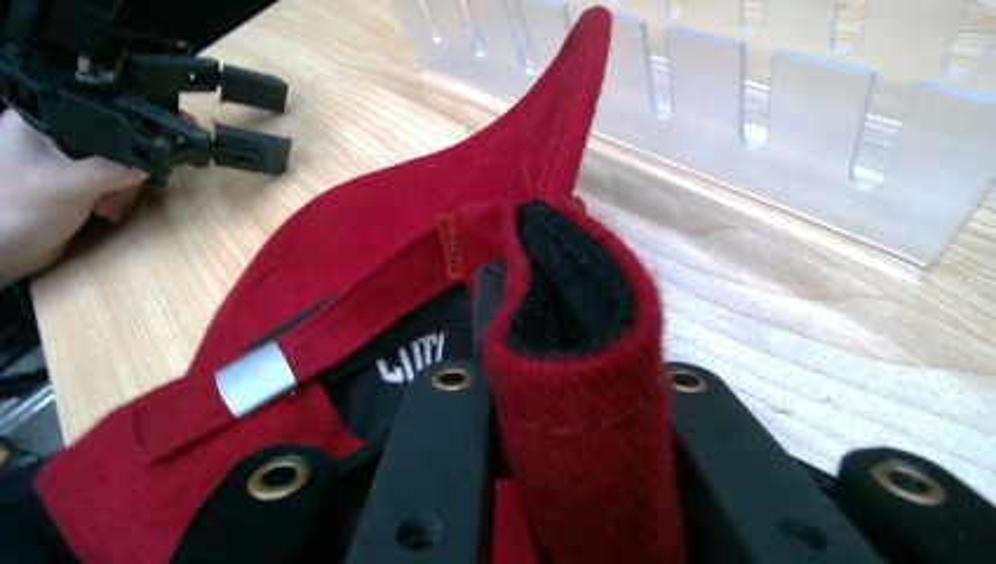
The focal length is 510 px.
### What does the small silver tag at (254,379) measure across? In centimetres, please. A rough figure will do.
Looks like 3 centimetres.

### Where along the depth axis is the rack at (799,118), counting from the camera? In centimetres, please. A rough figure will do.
It's 17 centimetres away.

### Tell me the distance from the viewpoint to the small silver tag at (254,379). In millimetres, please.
It's 190 millimetres away.

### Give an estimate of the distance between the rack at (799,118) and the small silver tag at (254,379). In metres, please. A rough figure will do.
About 0.21 metres.

